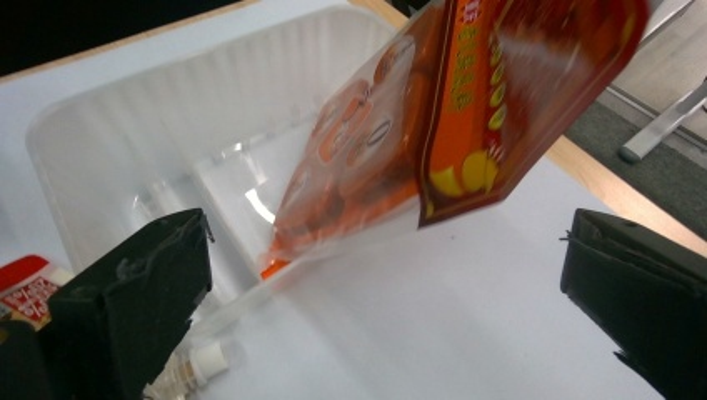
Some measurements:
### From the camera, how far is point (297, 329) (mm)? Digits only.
236

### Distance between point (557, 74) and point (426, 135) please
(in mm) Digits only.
51

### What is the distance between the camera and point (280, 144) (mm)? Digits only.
317

